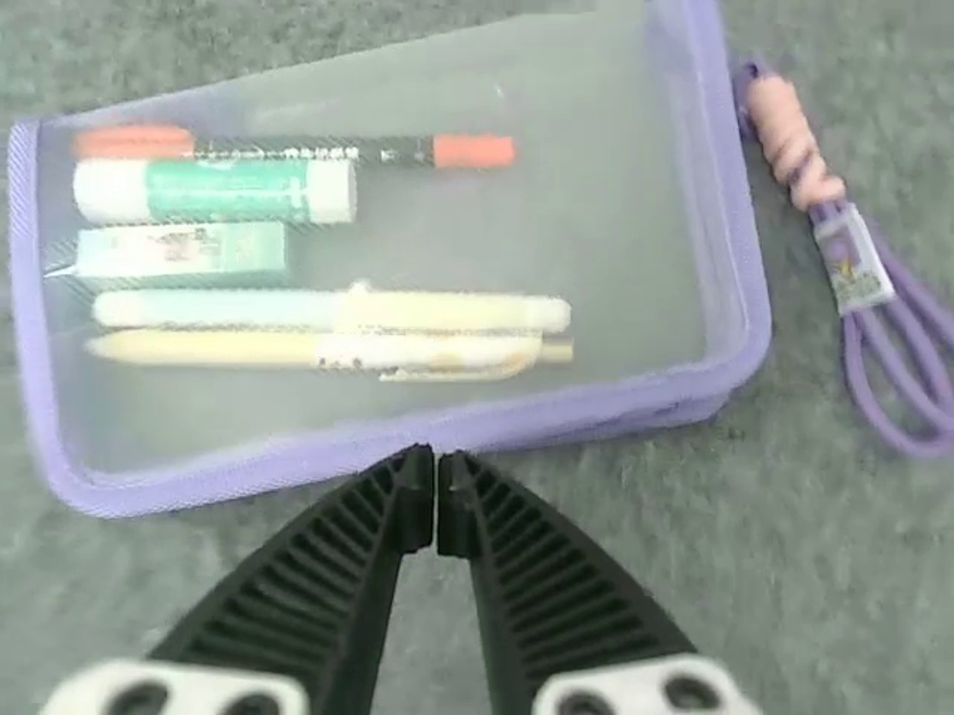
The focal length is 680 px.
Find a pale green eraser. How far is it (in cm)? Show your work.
Location: (173, 253)
Opposite edges: (76, 258), (286, 254)
Span in pixels = √((286 - 76)² + (258 - 254)²) = 210 px
Physical span ≈ 6.8 cm
Depth = focal length · physical span / span in pixels = 680 · 6.8 / 210 = 22.0 cm
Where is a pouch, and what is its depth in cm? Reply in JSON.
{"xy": [474, 239], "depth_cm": 21.8}
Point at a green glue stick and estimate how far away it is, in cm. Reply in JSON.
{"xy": [114, 189], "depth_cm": 22.1}
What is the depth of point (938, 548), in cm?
19.8
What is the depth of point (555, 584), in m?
0.093
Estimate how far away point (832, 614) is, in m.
0.196
